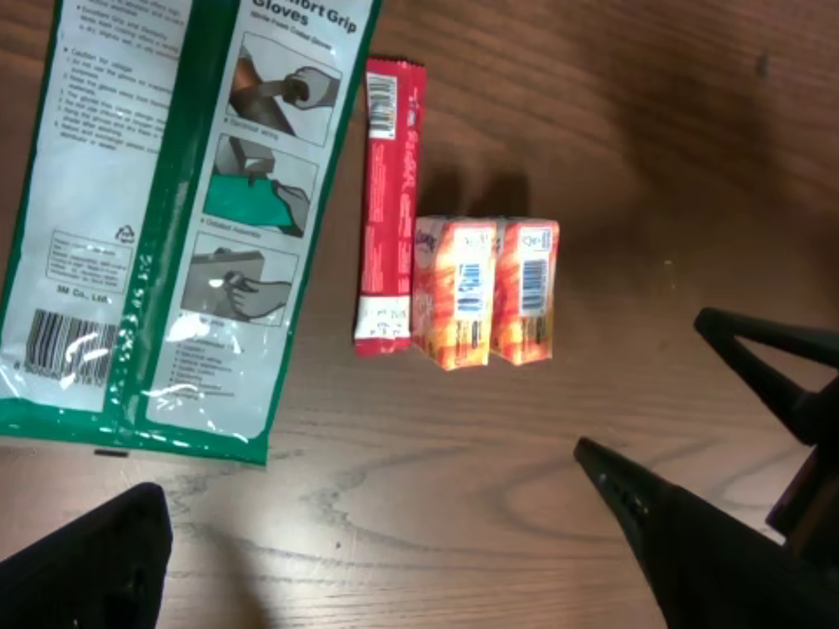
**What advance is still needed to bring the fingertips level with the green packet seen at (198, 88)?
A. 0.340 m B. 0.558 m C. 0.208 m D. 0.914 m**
C. 0.208 m

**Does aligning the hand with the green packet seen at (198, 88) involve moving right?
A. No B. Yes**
A. No

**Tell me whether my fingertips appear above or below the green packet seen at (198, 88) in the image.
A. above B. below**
B. below

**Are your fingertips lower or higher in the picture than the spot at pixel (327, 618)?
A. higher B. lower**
A. higher

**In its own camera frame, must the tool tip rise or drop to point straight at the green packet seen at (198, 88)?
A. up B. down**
A. up

